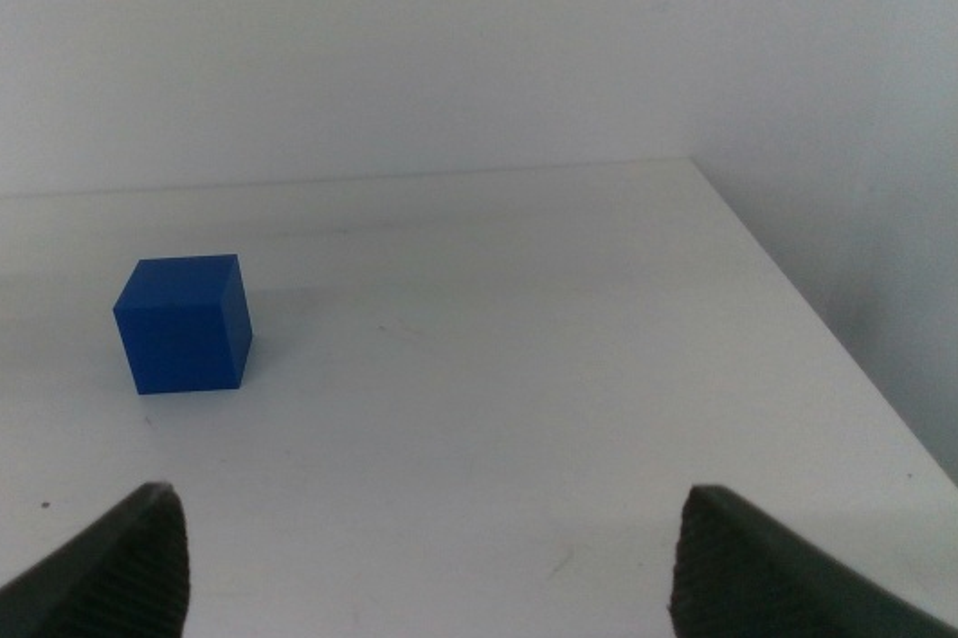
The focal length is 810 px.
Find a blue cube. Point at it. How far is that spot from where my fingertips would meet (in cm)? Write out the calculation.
Where the fingertips would meet: at (436, 536), depth ≈ 11.9 cm
Blue cube: at (180, 309), depth ≈ 38.4 cm
Ahead = object depth − fingertip depth = 38.4 − 11.9 = 26.5 cm
Right of the fingertips ≈ -10.6 cm
Down from the fingertips ≈ -3.6 cm
Straight-line distance = √(ahead² + right² + down²) = √(26.5² + (-10.6)² + (-3.6)²) = 28.8 cm
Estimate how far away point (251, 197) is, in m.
0.618
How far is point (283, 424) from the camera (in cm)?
38.2
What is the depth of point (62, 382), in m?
0.417
